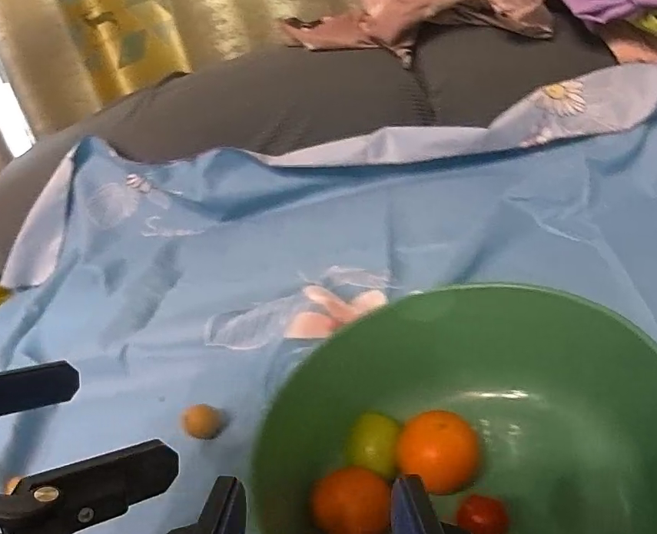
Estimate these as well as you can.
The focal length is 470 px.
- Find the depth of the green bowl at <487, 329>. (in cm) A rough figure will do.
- Roughly 26 centimetres from the viewpoint.
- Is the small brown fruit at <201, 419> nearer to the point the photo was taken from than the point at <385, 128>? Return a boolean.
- true
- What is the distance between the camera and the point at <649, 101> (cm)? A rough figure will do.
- The point at <649, 101> sits about 44 centimetres away.
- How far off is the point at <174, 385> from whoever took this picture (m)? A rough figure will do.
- 0.38 metres from the camera.
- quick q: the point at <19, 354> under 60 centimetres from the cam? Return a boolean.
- true
